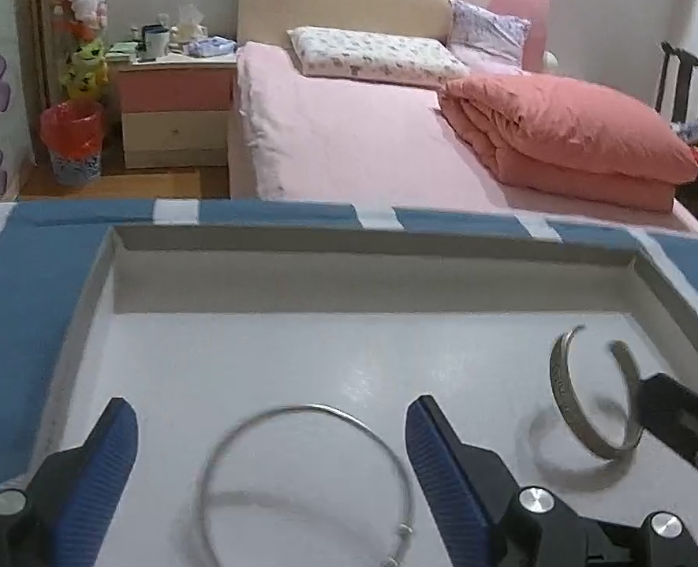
does pixel (224, 62) sit further than 70 centimetres away from the lens
Yes or no?
Answer:
Yes
I'm trying to figure out if pixel (636, 140) or pixel (417, 227) is closer to the camera. Which?
Answer:
Pixel (417, 227)
Which is further off, pixel (174, 298) or pixel (608, 76)?
Answer:
Pixel (608, 76)
Given pixel (235, 159) and pixel (197, 424), return the one closer to the camera.
Answer:
Pixel (197, 424)
